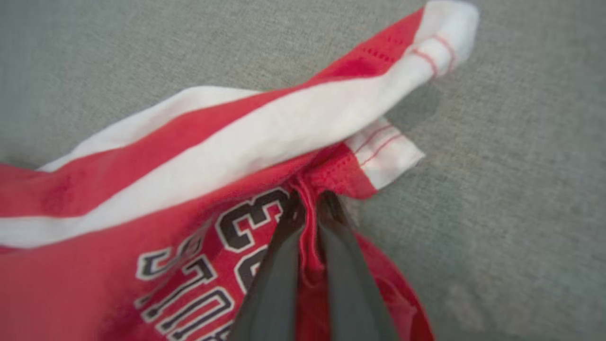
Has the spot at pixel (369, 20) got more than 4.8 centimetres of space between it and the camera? yes
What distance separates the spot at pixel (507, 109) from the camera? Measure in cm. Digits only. 8.3
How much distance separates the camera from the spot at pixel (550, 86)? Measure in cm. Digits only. 8.2
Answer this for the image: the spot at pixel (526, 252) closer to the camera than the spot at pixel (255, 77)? yes
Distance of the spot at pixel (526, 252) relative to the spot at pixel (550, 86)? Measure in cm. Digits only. 6.1
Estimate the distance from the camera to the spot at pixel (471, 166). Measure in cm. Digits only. 8.2
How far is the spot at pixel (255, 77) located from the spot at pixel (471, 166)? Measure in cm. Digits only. 9.3
